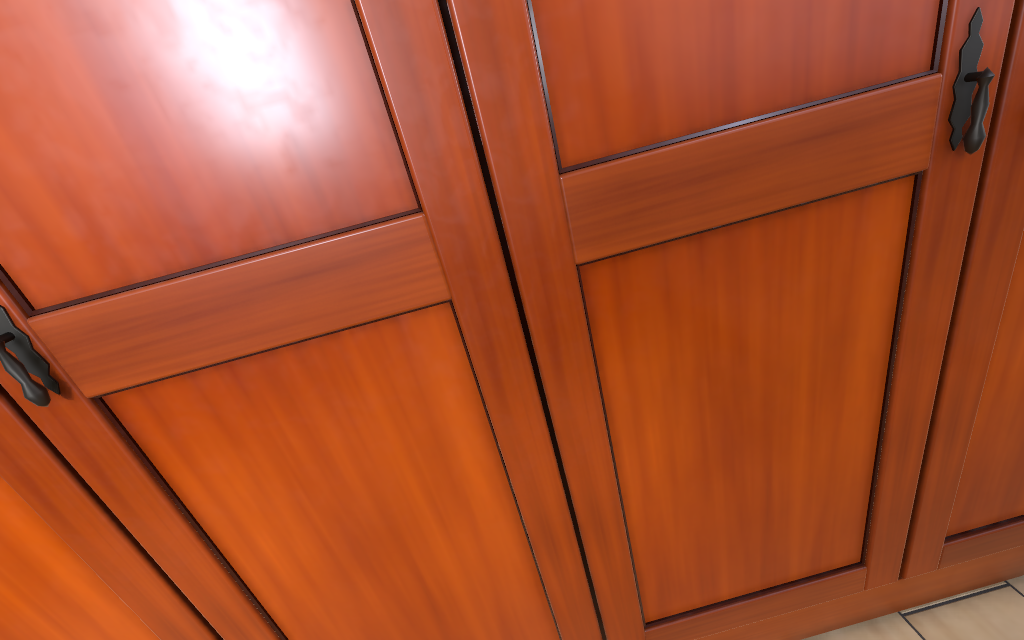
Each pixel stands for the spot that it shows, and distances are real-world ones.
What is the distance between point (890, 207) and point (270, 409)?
70.2 centimetres

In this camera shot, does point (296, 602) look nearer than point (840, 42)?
No

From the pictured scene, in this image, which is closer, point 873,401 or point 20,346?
point 20,346

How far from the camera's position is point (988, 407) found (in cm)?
60.7

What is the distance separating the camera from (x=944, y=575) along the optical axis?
0.748 m

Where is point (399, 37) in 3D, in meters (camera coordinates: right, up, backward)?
(-0.089, 0.224, -0.345)

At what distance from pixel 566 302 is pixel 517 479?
23.7 centimetres

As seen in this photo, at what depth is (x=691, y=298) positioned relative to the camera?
1.581 feet

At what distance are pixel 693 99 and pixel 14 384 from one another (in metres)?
0.694

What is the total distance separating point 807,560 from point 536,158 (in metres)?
0.754

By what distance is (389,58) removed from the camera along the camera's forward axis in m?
0.350

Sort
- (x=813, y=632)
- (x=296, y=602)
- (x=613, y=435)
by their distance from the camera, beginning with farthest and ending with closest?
1. (x=813, y=632)
2. (x=296, y=602)
3. (x=613, y=435)

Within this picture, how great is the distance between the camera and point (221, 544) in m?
0.537

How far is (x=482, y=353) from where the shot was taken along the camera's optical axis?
465 mm

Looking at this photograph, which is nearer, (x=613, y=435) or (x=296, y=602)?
(x=613, y=435)

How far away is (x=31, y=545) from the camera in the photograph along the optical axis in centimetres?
50.3

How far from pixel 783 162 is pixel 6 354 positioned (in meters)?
0.735

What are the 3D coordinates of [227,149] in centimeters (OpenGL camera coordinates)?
(-24.2, 14.5, -37.1)

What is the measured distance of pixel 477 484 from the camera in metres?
0.549

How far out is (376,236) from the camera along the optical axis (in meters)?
0.404

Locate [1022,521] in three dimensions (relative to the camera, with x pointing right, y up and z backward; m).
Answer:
(0.831, -0.328, -0.710)

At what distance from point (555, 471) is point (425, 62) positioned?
0.457 meters

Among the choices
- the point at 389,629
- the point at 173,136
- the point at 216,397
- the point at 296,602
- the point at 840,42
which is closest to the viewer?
the point at 173,136
